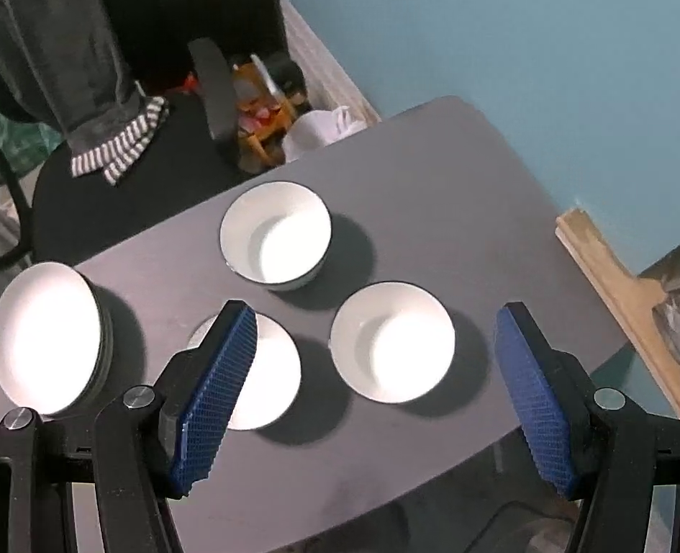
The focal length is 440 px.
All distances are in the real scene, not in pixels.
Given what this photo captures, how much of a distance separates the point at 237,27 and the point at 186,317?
963 millimetres

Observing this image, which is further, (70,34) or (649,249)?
(70,34)

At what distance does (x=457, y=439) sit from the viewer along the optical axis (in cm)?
39.4

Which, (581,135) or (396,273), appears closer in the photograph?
(581,135)

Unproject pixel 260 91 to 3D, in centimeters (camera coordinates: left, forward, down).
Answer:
(19.7, 97.9, -43.1)

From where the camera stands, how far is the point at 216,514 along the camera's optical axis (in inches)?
15.12

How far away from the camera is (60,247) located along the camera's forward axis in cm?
74.0

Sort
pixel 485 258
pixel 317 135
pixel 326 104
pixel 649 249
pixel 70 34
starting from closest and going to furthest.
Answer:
pixel 649 249
pixel 485 258
pixel 70 34
pixel 317 135
pixel 326 104

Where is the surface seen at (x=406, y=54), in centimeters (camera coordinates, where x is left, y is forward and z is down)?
(-9.8, 60.3, -33.2)

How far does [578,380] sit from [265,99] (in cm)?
102.2

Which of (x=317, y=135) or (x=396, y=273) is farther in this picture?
(x=317, y=135)

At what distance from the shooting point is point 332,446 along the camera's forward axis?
0.40 m

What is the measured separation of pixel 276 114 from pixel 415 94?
17.37 inches

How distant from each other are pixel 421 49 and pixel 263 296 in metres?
0.40

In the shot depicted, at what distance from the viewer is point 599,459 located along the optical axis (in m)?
0.07

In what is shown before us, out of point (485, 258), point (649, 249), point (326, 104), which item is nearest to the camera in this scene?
point (649, 249)

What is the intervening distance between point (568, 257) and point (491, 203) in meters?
0.11

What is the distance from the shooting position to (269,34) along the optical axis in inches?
45.22

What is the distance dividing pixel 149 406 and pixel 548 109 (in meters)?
0.44

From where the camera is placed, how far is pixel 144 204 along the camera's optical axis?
0.76m

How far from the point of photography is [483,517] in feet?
3.13

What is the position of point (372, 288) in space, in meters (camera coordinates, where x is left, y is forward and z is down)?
(-0.028, 0.392, 0.011)

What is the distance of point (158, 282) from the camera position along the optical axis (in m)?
0.47
